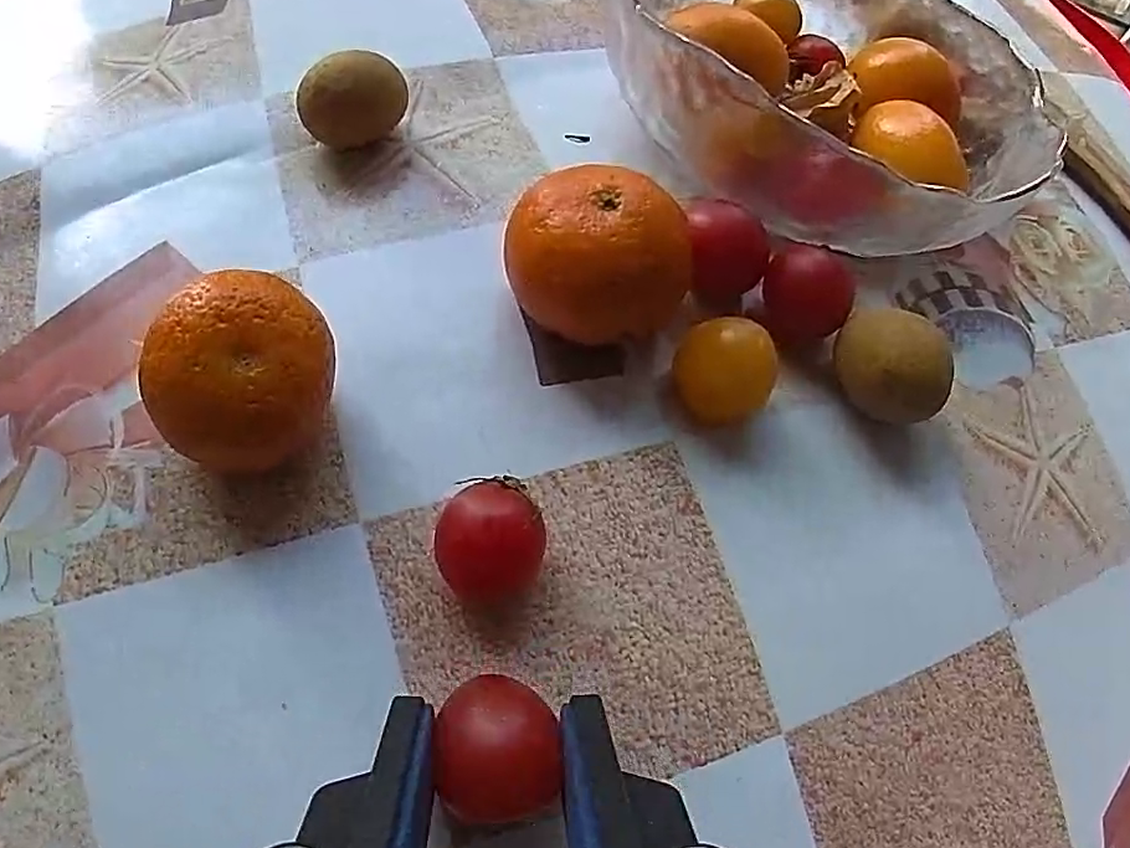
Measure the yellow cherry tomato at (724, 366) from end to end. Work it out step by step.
Actual size ≈ 2.2 cm
Opposite edges: (724, 317), (724, 424)
Size in pixels = 424 - 317 = 107 px
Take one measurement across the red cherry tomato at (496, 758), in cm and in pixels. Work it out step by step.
Actual size ≈ 2.3 cm
Opposite edges: (496, 674), (496, 823)
Size in pixels = 823 - 674 = 149 px
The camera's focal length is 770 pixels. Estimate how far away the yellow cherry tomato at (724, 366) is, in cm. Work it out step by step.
Distance = focal length × actual size / size in pixels = 770 × 2.2 / 107 = 15.8 cm
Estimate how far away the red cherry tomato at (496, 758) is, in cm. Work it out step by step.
Distance = focal length × actual size / size in pixels = 770 × 2.3 / 149 = 11.9 cm
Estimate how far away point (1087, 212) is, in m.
0.199
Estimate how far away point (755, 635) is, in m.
0.143
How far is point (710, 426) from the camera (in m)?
0.157
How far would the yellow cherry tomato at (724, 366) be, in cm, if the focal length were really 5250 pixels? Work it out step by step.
Distance = focal length × actual size / size in pixels = 5250 × 2.2 / 107 = 107.9 cm
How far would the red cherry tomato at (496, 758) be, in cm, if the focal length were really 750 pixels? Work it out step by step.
Distance = focal length × actual size / size in pixels = 750 × 2.3 / 149 = 11.6 cm
